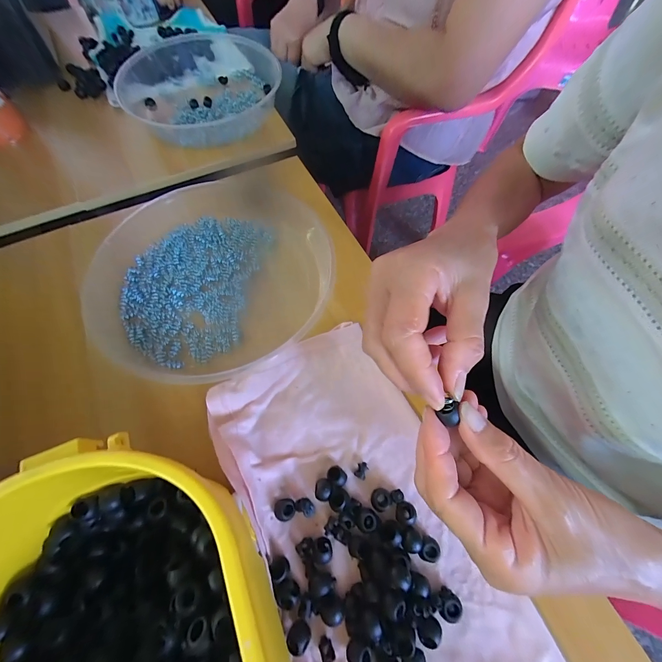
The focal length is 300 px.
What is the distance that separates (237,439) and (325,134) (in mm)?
529

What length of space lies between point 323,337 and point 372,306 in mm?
106

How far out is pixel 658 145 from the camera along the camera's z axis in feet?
0.595

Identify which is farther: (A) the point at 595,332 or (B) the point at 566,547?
(A) the point at 595,332

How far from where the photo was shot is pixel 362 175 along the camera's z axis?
0.653 metres

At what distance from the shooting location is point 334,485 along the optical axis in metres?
0.223

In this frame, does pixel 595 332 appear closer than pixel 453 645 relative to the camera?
No

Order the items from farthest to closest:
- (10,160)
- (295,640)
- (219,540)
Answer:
(10,160) → (295,640) → (219,540)

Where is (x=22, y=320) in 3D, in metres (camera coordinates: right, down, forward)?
(-0.397, -0.013, 0.384)

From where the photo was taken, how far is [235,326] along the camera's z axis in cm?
29.2

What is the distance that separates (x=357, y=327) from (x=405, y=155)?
0.505m

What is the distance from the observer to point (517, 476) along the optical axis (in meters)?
0.149

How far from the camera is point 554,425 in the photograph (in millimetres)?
272

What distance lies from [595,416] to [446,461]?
15.4cm

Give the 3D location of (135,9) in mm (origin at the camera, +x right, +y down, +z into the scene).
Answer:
(-352, -581, 539)

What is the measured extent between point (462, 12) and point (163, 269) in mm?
528

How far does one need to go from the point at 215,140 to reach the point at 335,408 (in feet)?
1.351

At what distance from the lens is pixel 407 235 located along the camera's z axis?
3.474 ft

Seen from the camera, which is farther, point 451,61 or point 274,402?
point 451,61

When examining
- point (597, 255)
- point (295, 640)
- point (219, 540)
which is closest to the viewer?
point (219, 540)

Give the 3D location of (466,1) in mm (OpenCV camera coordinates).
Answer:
(185, -449, 406)

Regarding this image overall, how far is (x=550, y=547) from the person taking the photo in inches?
5.56

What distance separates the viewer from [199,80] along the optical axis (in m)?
0.476
